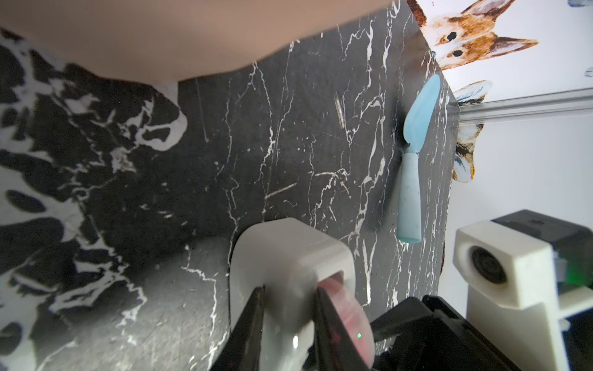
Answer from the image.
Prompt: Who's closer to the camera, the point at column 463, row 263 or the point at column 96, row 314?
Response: Closer: the point at column 96, row 314

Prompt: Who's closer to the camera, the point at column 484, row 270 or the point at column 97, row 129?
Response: Closer: the point at column 97, row 129

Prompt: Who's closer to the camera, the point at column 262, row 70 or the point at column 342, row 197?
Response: Closer: the point at column 262, row 70

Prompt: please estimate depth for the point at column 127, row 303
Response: Depth: 8.4 centimeters.

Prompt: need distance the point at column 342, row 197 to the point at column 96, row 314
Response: Around 15.9 centimeters, point to point.

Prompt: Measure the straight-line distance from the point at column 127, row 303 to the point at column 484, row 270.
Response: The distance is about 17.2 centimeters.

